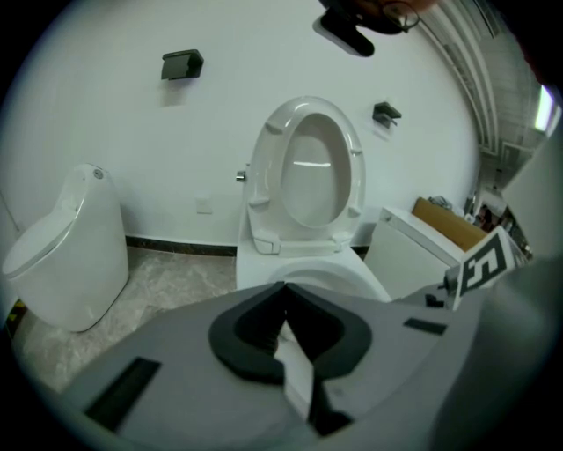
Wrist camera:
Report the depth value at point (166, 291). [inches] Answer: 21.2 in
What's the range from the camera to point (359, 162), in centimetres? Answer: 35.3 cm
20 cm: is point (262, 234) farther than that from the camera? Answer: Yes
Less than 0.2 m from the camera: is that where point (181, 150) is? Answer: No
